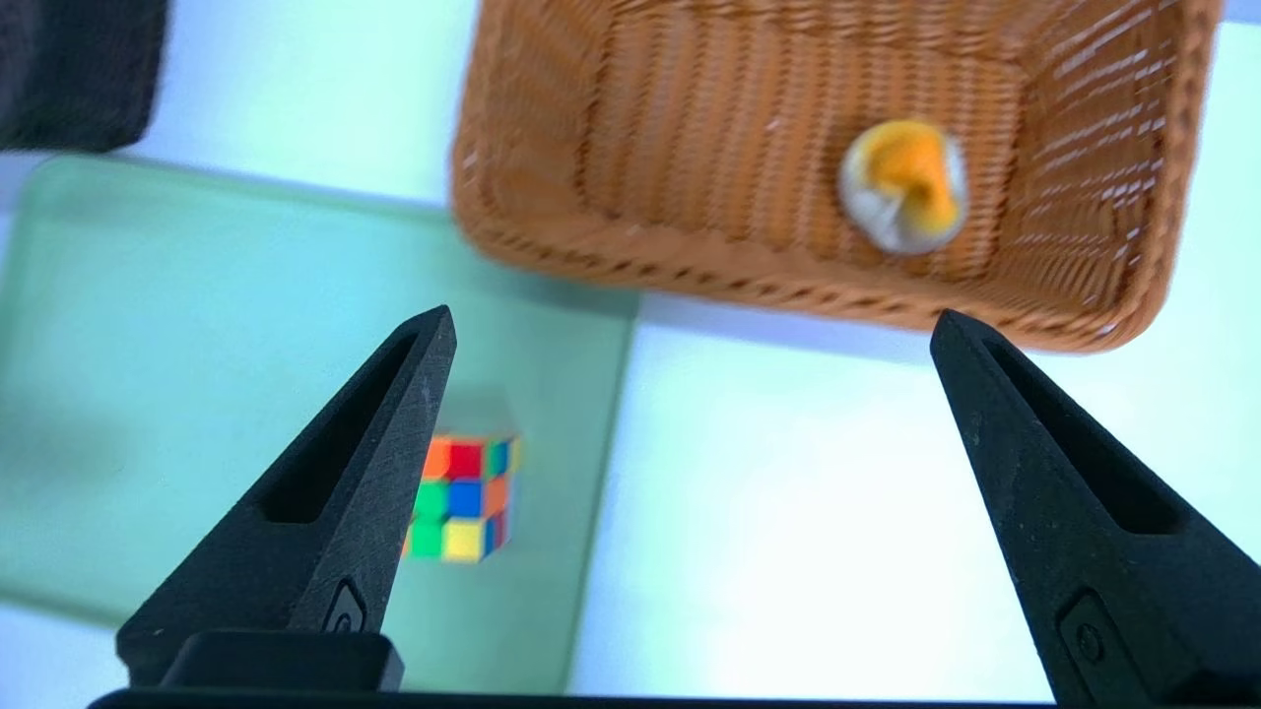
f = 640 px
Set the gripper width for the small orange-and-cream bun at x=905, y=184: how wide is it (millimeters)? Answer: 61mm
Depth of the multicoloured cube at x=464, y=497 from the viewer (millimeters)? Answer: 296mm
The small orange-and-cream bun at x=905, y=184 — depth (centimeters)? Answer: 31.7cm
